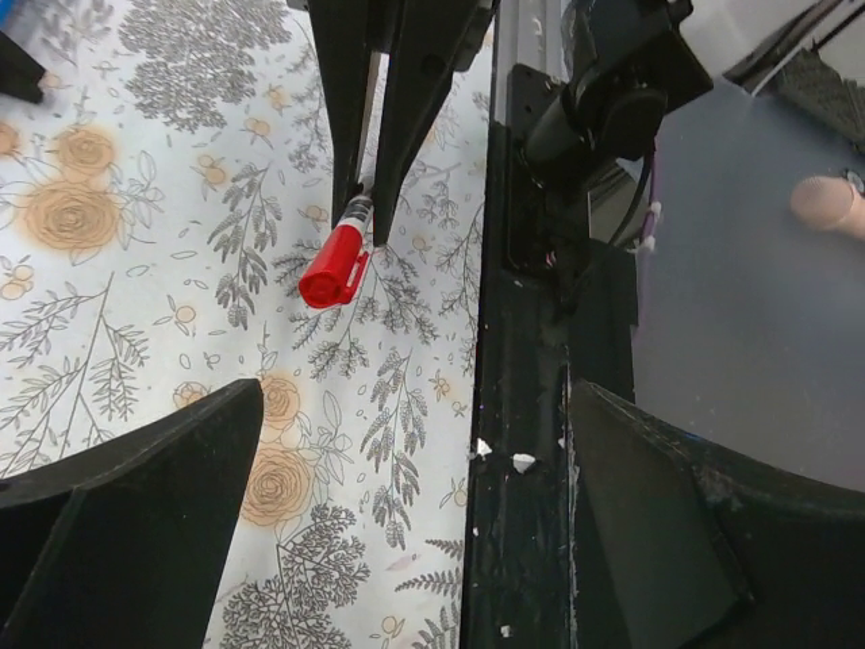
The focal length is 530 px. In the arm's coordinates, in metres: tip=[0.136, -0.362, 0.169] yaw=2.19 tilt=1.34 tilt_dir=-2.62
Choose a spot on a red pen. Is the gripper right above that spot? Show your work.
Red pen: at (331, 280)
Going straight down, the gripper lands at: (317, 478)
Gap right in the picture ≈ -0.028 m, after correcting for the viewing angle (in raw pixels, the point is right of the landing spot)
Gap up in the picture ≈ 0.024 m
Picture right, in the arm's axes = (cos(yaw), sin(yaw)) = (cos(2.19), sin(2.19)) = (-0.580, 0.814)
Picture up, in the arm's axes = (-sin(yaw), cos(yaw)) = (-0.814, -0.580)
Move = gap right × picture right + gap up × picture up = -0.028 × (-0.580, 0.814) + 0.024 × (-0.814, -0.580) = (-0.003, -0.037) m
Goal = tip + move = (0.136, -0.362) + (-0.003, -0.037) = (0.133, -0.399) m
Length of the move = √((-0.003)² + (-0.037)²) = 0.037 m
Lined up (within 0.02 m)? 0.037 ≥ 0.02, so no
